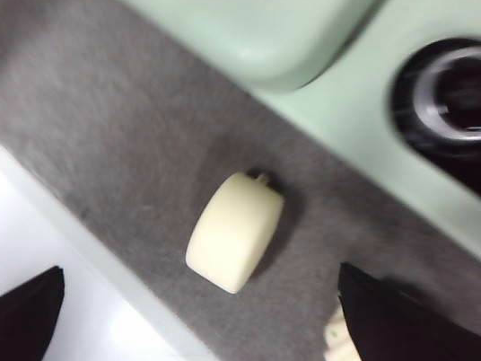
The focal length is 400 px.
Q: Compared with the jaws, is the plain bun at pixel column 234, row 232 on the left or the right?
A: Right.
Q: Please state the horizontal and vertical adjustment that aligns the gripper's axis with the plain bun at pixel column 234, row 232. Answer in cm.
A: Right by 1.7 cm; down by 3.0 cm.
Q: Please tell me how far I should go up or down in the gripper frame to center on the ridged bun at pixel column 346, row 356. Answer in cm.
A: Down by 9.0 cm.
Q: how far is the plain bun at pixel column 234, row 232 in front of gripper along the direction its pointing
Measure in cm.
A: Approx. 8.5 cm.
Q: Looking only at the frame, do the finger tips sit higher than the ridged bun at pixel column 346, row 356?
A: Yes.
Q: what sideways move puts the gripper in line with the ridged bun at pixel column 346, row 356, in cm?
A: Right by 7.5 cm.
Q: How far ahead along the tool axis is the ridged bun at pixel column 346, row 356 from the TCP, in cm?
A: Approx. 6.1 cm.
